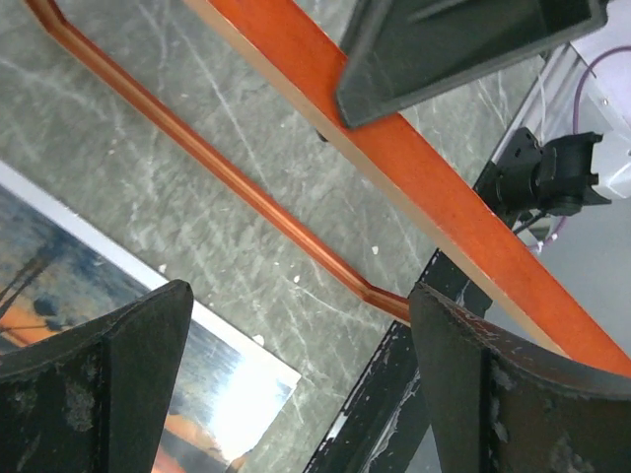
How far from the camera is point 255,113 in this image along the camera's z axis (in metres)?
0.468

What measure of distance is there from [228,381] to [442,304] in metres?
0.366

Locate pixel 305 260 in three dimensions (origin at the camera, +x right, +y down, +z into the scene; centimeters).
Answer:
(-1.2, 2.7, 48.2)

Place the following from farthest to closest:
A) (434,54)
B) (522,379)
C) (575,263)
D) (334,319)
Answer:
(575,263), (334,319), (434,54), (522,379)

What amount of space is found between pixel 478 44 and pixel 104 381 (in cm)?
13.6

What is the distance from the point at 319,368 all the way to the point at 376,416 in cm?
9.7

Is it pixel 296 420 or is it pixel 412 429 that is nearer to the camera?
pixel 296 420

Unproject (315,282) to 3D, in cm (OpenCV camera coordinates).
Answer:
(-0.1, 5.2, 48.5)

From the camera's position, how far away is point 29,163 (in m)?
0.379

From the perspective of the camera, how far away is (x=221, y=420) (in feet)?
1.409

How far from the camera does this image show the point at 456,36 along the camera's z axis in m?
0.129

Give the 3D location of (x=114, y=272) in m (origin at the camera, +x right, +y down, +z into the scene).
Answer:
(-0.189, 0.034, 0.399)

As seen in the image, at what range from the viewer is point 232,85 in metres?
0.459

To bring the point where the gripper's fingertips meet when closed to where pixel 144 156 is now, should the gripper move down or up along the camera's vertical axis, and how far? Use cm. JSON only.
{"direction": "up", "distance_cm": 9.8}

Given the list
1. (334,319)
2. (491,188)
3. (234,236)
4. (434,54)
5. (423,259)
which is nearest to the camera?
(434,54)

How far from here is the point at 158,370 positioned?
118 millimetres

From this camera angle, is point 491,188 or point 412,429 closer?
point 412,429

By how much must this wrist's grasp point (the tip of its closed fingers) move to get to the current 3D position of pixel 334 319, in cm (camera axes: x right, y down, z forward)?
(2.8, 7.8, 34.3)

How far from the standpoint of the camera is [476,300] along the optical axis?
1.877 ft

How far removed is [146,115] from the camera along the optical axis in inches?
16.59

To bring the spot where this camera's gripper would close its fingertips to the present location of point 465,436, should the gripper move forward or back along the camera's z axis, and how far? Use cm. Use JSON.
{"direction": "back", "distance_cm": 5.7}

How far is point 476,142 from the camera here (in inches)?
23.51

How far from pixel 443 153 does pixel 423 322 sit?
48.4 cm

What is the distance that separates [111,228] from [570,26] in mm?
392

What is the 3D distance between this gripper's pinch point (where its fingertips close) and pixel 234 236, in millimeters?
312

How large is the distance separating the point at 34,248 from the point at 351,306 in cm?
32.7

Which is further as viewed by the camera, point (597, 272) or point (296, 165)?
point (597, 272)
